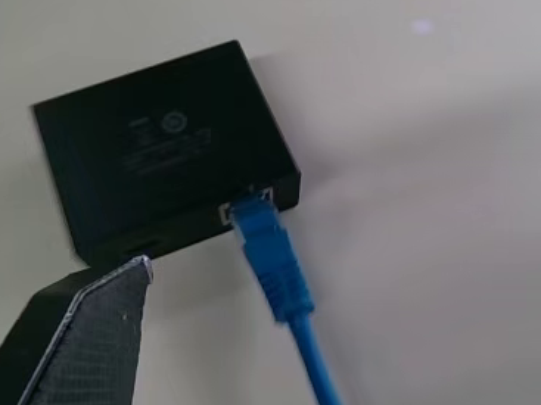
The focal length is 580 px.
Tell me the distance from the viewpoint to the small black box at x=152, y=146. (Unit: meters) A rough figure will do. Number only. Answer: 0.14
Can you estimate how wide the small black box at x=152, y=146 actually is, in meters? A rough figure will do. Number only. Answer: 0.05
